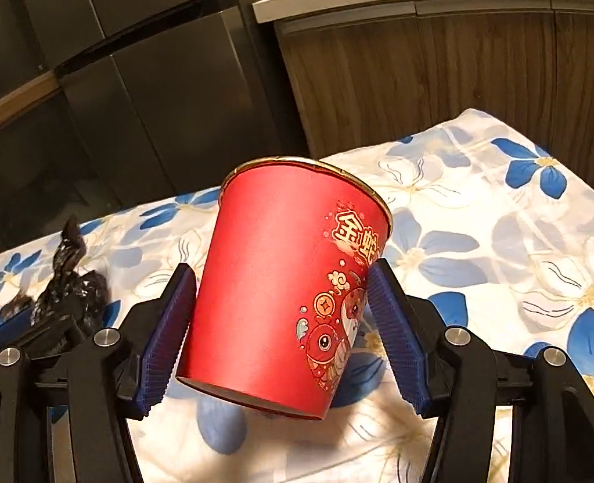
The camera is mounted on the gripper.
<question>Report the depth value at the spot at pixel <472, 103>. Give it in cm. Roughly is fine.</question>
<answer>~64 centimeters.</answer>
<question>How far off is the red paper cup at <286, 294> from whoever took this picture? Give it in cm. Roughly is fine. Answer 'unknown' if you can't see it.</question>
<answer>~10 centimeters.</answer>
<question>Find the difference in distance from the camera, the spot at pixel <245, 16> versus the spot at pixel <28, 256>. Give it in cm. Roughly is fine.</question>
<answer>~27 centimeters.</answer>
